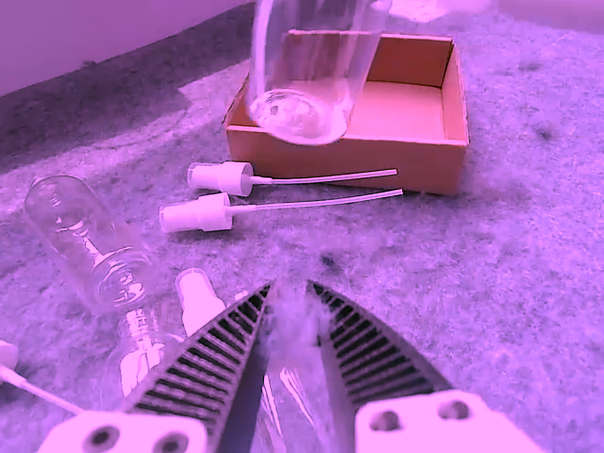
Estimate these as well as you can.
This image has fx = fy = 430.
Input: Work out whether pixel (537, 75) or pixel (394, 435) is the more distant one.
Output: pixel (537, 75)
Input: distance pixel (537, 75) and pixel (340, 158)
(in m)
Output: 0.242m
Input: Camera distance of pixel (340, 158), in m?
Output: 0.272m
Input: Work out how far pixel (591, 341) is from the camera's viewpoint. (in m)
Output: 0.211m
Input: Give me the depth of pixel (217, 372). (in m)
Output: 0.094m
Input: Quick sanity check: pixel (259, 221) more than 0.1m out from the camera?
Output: yep
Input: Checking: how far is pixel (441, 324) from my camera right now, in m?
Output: 0.220m
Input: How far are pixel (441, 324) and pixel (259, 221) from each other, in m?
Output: 0.124m
